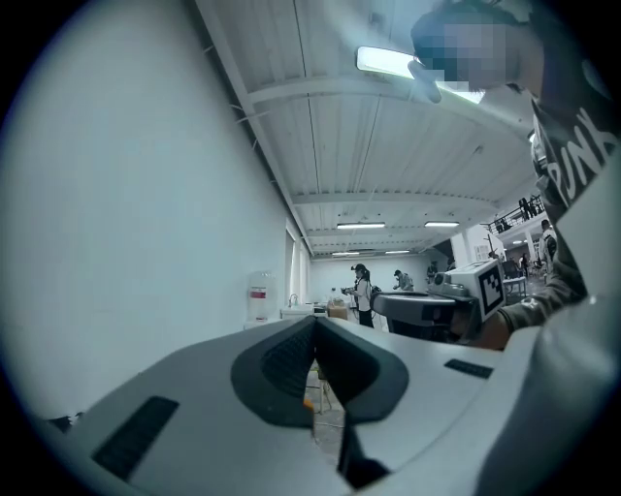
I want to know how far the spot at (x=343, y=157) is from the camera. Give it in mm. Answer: approximately 1750 mm
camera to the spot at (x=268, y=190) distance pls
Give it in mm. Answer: approximately 1896 mm
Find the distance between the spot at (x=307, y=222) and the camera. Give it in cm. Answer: approximately 370.6 cm
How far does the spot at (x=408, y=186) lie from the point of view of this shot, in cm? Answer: approximately 226.0 cm
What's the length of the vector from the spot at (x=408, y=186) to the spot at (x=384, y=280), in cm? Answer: approximately 362.5 cm
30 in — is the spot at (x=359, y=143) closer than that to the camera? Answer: nope
